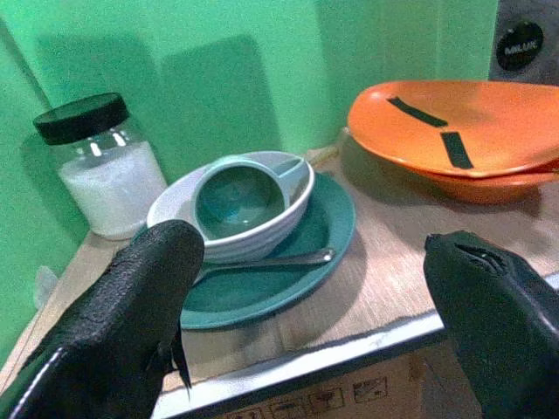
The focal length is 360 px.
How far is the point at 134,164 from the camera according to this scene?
38.8 cm

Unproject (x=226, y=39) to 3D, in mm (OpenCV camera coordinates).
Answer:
(-63, -196, 410)

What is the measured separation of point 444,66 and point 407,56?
0.191 feet

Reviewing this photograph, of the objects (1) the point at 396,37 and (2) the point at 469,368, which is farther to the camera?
(1) the point at 396,37

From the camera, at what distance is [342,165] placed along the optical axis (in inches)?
17.31

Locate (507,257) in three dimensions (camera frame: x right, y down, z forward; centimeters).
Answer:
(4.5, 1.0, 7.1)

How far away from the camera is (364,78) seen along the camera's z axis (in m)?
0.461

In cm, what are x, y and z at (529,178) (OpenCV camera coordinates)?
(18.2, -2.3, 26.0)

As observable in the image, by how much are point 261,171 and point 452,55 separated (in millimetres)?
355

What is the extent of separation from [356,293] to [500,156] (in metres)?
0.164

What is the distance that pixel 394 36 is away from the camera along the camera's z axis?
0.443m

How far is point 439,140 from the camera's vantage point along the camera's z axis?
329mm

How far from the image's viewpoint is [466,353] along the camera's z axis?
0.078 metres

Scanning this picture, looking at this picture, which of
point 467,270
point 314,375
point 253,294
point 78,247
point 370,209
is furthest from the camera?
point 78,247

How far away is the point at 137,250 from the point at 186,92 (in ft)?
1.294

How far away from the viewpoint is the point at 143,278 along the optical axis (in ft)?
0.222

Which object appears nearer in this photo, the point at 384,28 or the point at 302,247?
the point at 302,247

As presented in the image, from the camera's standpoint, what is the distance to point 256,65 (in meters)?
0.429

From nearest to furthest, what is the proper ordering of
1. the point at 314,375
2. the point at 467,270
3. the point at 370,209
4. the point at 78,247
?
the point at 467,270 < the point at 314,375 < the point at 370,209 < the point at 78,247

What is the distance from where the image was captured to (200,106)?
1.442ft

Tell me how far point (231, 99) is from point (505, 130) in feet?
0.983

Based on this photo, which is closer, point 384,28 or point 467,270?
point 467,270
